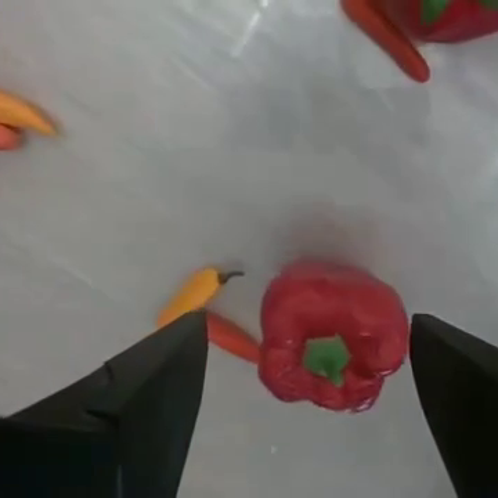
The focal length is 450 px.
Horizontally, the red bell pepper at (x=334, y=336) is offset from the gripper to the right.
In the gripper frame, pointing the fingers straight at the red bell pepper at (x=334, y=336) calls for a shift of 0.6 in right and 1.7 in down.
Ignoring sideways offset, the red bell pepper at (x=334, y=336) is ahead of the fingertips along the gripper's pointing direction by 2.7 in.
